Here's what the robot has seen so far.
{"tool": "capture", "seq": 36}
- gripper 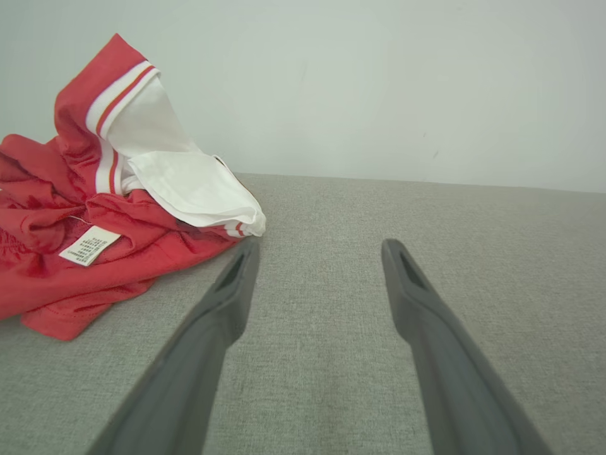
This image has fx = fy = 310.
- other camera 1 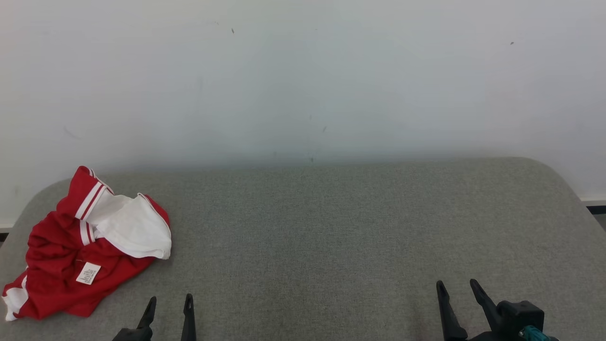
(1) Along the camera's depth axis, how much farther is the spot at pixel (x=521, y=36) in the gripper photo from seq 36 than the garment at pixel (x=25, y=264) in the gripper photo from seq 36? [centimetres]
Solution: Approx. 28.4 centimetres.
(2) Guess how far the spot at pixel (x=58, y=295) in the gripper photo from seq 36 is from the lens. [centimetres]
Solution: Approx. 20.3 centimetres.
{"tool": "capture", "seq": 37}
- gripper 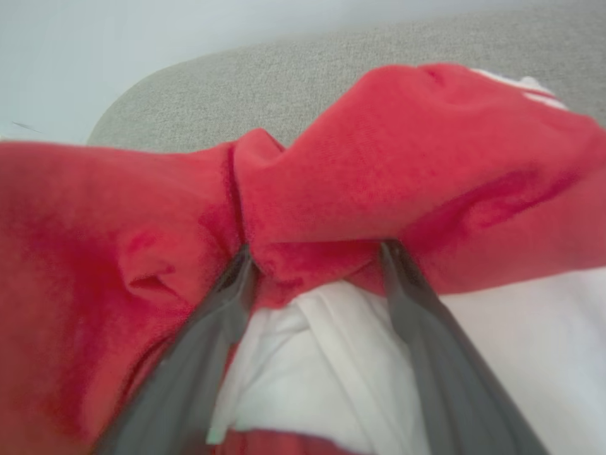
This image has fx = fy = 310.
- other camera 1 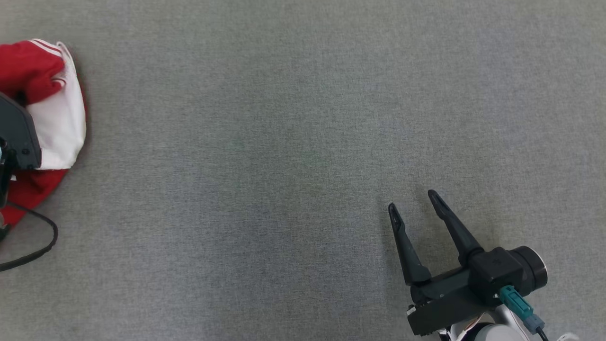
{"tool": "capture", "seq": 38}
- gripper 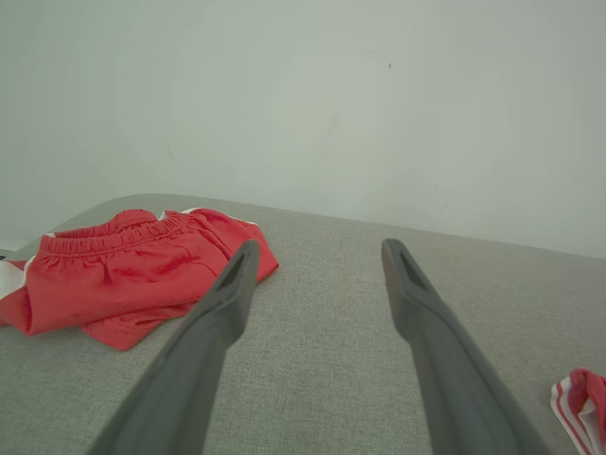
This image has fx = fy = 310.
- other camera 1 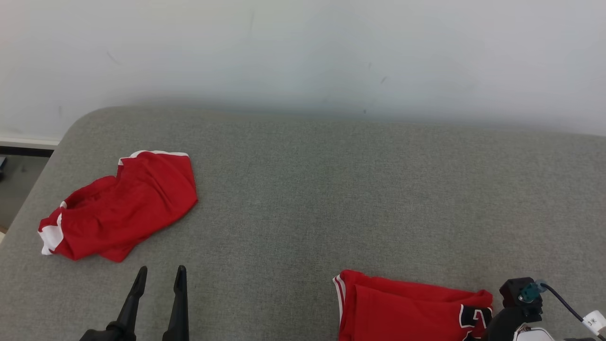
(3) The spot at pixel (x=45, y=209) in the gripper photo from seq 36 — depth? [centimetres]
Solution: Approx. 22.8 centimetres.
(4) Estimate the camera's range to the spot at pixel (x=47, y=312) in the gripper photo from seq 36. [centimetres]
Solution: Approx. 20.3 centimetres.
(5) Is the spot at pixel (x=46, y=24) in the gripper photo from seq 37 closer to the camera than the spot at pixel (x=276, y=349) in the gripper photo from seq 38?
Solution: No.
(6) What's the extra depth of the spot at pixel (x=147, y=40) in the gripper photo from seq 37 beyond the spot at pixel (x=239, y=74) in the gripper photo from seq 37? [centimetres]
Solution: Approx. 14.3 centimetres.
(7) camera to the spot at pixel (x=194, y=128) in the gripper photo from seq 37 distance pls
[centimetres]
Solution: Approx. 21.1 centimetres.
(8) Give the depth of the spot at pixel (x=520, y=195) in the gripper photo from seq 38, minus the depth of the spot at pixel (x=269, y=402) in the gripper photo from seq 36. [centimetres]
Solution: 44.4 centimetres.
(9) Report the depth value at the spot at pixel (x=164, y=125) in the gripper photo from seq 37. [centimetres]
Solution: Approx. 22.5 centimetres.
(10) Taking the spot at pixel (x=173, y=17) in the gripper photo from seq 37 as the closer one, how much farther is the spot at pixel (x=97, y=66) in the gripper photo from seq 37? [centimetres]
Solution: Approx. 7.2 centimetres.
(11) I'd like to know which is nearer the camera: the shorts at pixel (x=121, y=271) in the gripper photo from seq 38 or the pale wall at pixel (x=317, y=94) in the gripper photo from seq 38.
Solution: The shorts.
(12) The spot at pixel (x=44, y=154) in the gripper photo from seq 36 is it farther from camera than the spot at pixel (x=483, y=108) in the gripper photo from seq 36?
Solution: No.
